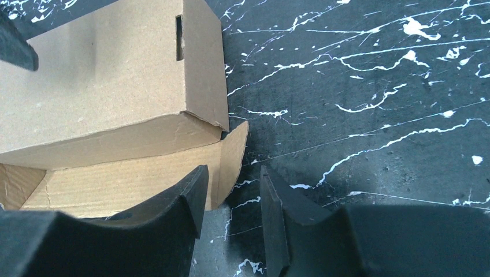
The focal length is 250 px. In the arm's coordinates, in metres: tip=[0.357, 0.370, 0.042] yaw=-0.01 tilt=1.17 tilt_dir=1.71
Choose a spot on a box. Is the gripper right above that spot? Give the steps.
Box: pixel (121, 98)
Where the gripper would land: (234, 171)
Gap right in the picture ≈ -0.056 m
Gap up in the picture ≈ 0.040 m
Picture right, in the arm's axes = (cos(yaw), sin(yaw)) = (cos(-0.01), sin(-0.01)) = (1.000, -0.010)
Picture up, in the arm's axes = (-sin(yaw), cos(yaw)) = (0.010, 1.000)
Move = gap right × picture right + gap up × picture up = -0.056 × (1.000, -0.010) + 0.040 × (0.010, 1.000) = (-0.056, 0.041) m
Target = tip + move = (0.357, 0.370) + (-0.056, 0.041) = (0.301, 0.411) m
Distance to move = √((-0.056)² + 0.041²) = 0.069 m
Lined up (within 0.02 m)? 0.069 ≥ 0.02, so no
